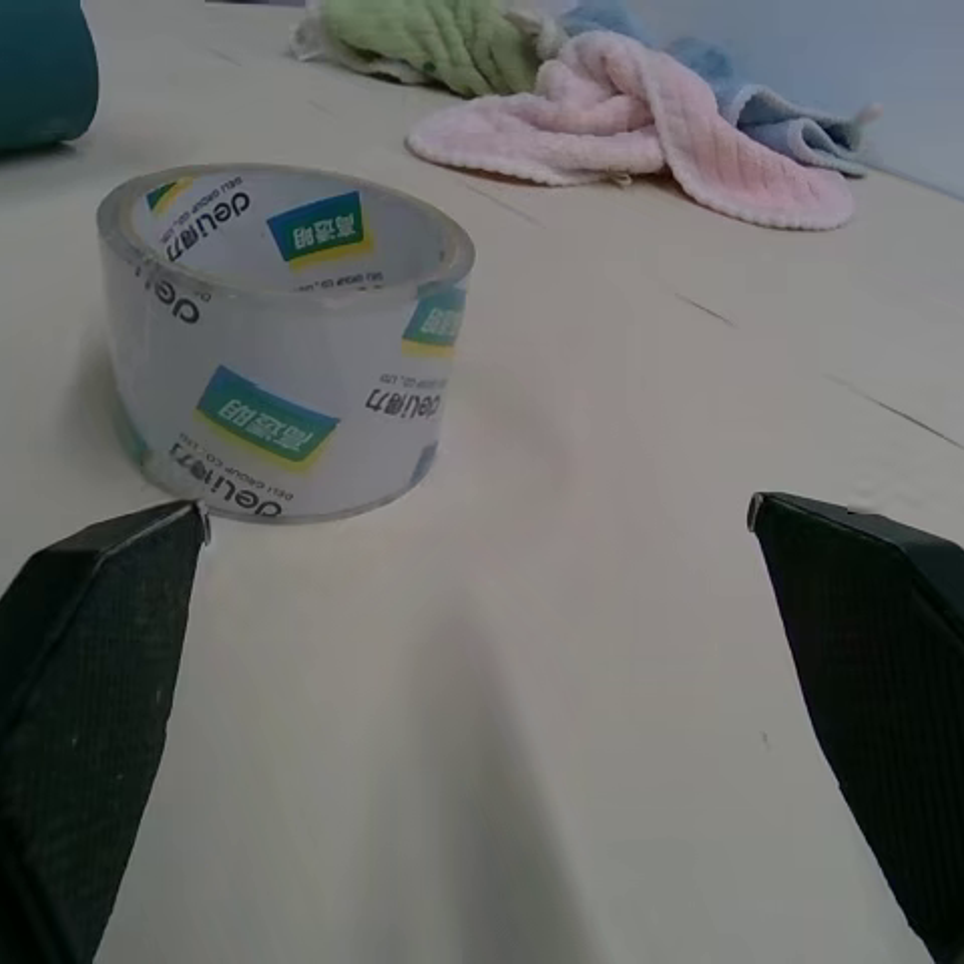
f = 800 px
With the gripper opened to 4 centimeters, will the translucent tape roll at pixel (362,270) fit between the fingers?
no
